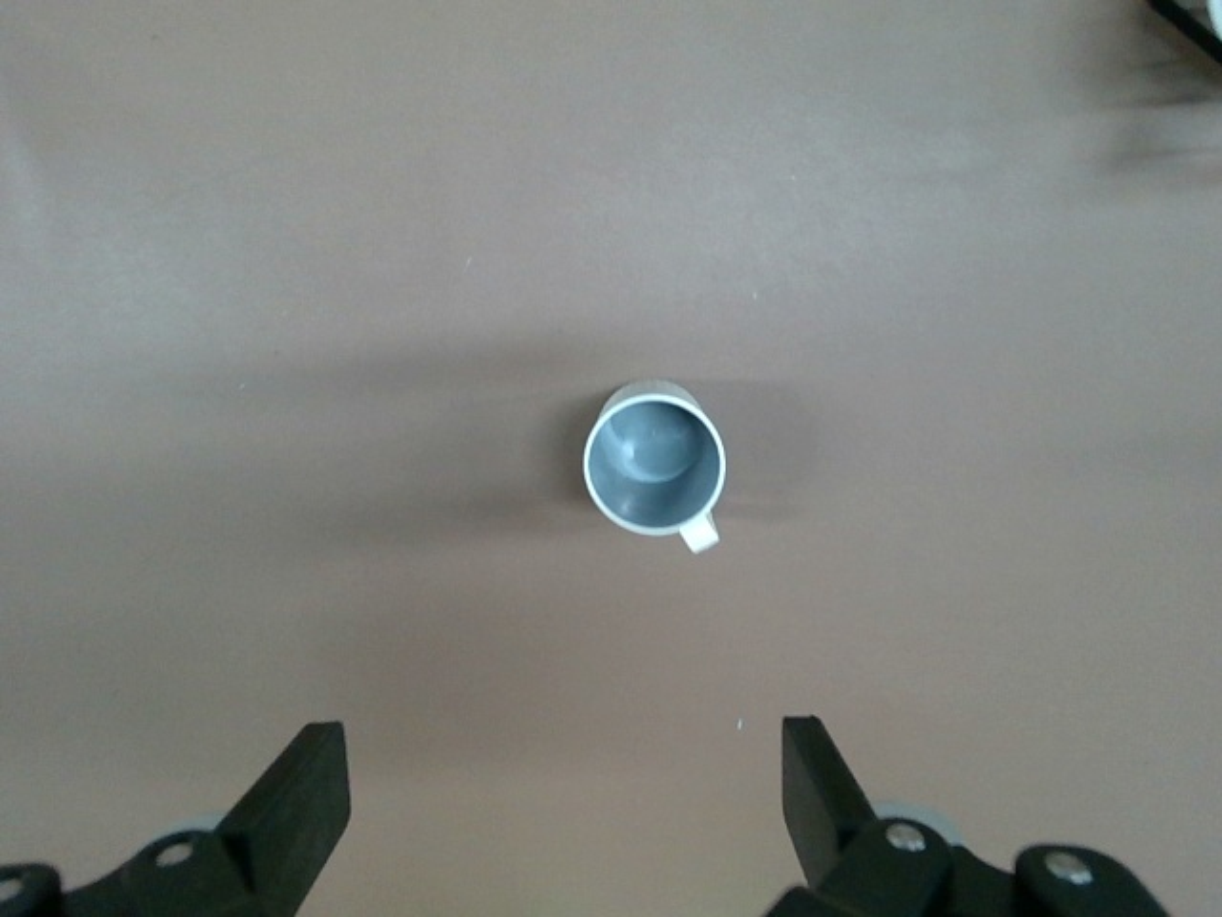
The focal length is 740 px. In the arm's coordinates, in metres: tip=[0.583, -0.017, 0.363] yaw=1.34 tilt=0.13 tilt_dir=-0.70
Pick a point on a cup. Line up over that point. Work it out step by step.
Cup: pixel (655, 453)
Spot straight below the gripper: (623, 431)
Error right in the picture ≈ 0.022 m
Error up in the picture ≈ -0.016 m
Picture right, in the arm's axes = (cos(yaw), sin(yaw)) = (cos(1.34), sin(1.34)) = (0.229, 0.973)
Picture up, in the arm's axes = (-sin(yaw), cos(yaw)) = (-0.973, 0.229)
Move = error right × picture right + error up × picture up = 0.022 × (0.229, 0.973) + (-0.016) × (-0.973, 0.229) = (0.021, 0.018) m
New position = tip + move = (0.583, -0.017) + (0.021, 0.018) = (0.604, 0.001) m
Length of the move = √(0.021² + 0.018²) = 0.028 m
Lined up to begin with (within 0.02 m)? 0.028 ≥ 0.02, so no
